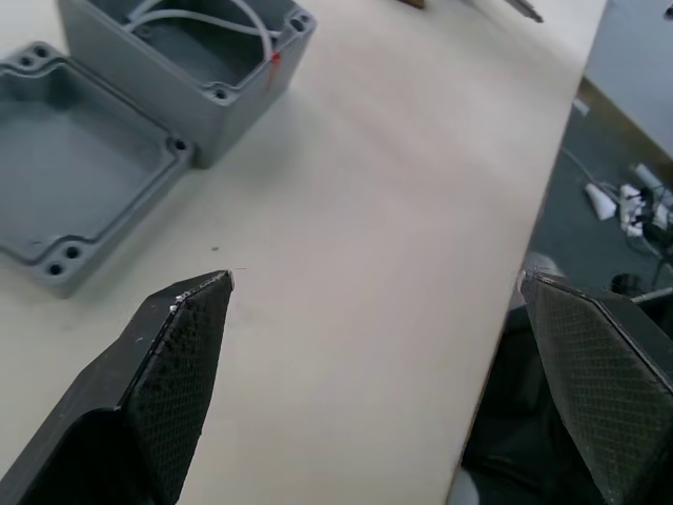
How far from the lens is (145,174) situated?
18.8 centimetres

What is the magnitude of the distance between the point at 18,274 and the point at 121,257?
0.035 metres

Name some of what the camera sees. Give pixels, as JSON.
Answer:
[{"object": "white wire", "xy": [201, 16]}]

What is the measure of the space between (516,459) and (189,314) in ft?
0.943

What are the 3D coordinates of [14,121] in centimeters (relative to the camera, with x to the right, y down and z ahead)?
(-13.8, -5.6, 17.4)

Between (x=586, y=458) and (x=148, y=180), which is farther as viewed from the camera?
(x=148, y=180)

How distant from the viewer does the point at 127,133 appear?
195 mm

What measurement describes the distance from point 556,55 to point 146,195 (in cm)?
43.7

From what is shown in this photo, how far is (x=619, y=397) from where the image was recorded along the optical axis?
0.065 meters

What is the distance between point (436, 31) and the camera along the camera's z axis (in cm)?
35.9

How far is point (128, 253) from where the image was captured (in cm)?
17.1

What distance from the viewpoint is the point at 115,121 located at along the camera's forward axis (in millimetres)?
195

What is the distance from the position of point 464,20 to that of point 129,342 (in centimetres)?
42.6

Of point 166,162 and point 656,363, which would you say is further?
point 166,162

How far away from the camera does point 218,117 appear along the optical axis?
7.06 inches

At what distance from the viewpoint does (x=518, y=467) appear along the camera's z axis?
0.278 metres

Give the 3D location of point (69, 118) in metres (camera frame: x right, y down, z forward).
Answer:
(-0.122, -0.061, 0.185)

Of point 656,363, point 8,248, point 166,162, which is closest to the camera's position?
point 656,363
